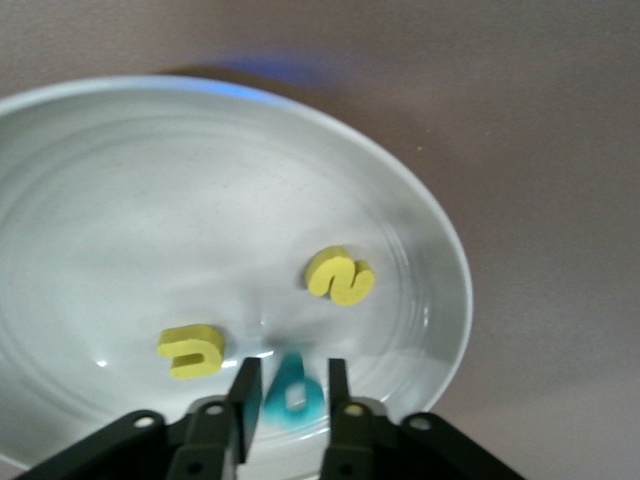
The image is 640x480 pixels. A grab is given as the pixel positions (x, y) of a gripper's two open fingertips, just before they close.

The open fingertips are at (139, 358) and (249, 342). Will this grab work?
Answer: Yes

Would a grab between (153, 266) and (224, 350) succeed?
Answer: No

